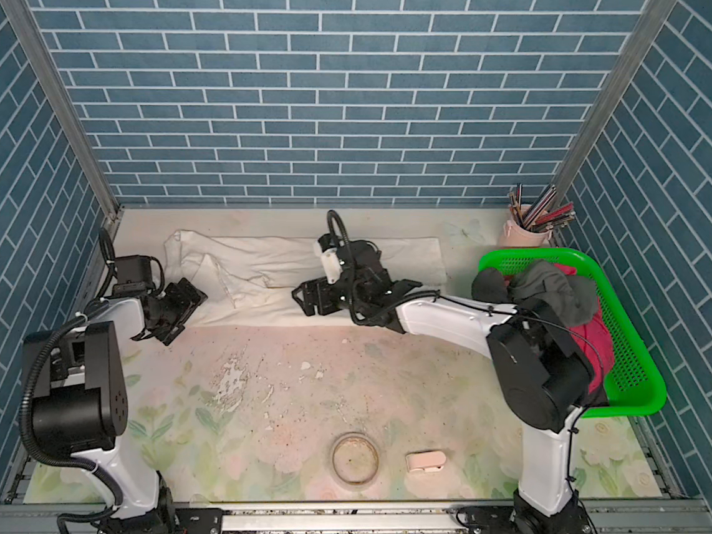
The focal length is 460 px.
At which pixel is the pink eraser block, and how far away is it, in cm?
(417, 461), 79.9 cm
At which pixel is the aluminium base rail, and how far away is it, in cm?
(414, 533), 76.7 cm
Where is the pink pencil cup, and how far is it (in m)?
(512, 235), 1.065 m
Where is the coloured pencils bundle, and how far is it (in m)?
(540, 212), 1.071 m
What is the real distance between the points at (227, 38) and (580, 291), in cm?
88.3
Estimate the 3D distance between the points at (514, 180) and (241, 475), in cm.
96.1
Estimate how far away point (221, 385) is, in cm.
92.1
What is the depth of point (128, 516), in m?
0.629
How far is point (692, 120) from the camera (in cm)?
80.4
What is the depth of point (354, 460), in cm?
83.0
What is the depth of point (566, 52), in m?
0.949
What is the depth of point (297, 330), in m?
1.001
